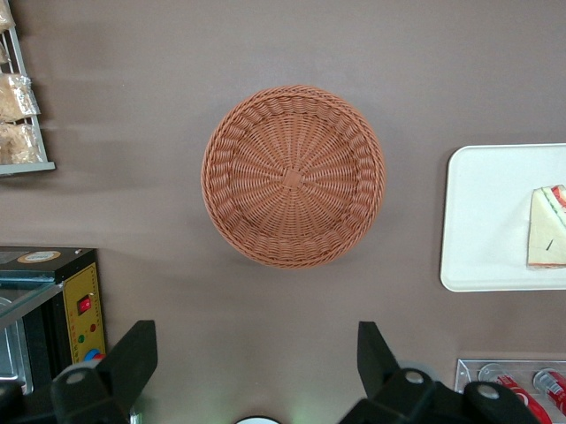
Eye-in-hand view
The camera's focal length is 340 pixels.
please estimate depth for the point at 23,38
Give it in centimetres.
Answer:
roughly 56.2 centimetres
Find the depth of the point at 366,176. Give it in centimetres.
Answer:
roughly 56.2 centimetres
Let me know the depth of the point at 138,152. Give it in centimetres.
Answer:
roughly 59.8 centimetres
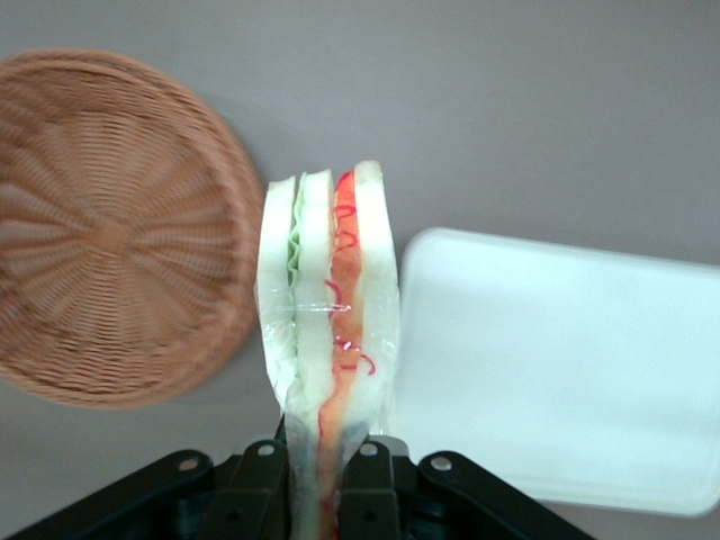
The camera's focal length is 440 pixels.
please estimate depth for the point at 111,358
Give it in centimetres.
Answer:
roughly 40.8 centimetres
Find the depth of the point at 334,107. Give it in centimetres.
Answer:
roughly 39.3 centimetres
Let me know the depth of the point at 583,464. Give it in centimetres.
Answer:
roughly 46.0 centimetres
